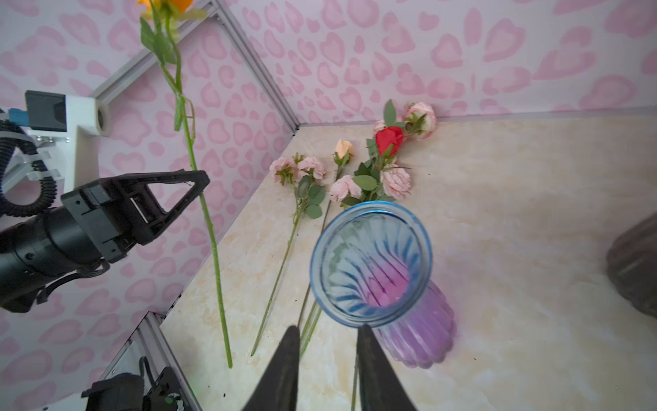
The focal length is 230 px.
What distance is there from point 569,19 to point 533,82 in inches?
3.61

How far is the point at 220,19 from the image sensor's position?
63.6cm

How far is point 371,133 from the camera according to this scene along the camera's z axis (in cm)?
62.6

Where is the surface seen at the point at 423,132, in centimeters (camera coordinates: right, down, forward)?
(21.7, -15.4, 51.1)

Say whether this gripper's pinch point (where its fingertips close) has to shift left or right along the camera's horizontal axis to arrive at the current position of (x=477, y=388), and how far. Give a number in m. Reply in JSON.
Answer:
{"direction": "right", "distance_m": 0.179}

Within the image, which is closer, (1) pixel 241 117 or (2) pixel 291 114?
(1) pixel 241 117

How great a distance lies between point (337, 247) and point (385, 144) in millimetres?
293

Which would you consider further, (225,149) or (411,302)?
(225,149)

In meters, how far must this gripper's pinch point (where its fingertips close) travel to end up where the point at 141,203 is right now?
0.240

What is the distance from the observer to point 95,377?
0.593 meters

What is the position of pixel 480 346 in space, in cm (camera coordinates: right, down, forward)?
(19.4, 16.4, 28.7)

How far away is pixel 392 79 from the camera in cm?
55.1

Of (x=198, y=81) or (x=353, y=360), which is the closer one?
(x=353, y=360)

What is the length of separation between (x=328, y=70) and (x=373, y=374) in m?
0.685

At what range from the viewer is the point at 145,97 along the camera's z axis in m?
0.568

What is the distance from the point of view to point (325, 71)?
2.080 feet

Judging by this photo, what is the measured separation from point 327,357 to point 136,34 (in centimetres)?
76.7

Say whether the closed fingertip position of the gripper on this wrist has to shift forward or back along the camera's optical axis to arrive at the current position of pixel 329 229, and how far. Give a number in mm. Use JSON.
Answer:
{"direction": "forward", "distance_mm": 119}

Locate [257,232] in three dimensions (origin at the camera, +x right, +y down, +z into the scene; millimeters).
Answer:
(-187, 65, 622)

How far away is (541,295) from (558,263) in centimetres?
4.7

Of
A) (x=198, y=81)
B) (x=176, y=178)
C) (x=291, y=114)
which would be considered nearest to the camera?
(x=176, y=178)

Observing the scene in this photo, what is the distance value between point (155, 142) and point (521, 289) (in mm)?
805

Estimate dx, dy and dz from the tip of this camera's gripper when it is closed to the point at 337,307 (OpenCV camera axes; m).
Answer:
(0.010, 0.021, 0.080)

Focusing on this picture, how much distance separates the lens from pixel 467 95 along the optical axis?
486 millimetres

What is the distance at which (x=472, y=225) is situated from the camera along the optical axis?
370 millimetres

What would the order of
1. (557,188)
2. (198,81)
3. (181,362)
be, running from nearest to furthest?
(557,188) < (181,362) < (198,81)

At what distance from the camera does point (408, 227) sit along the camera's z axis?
0.184 m
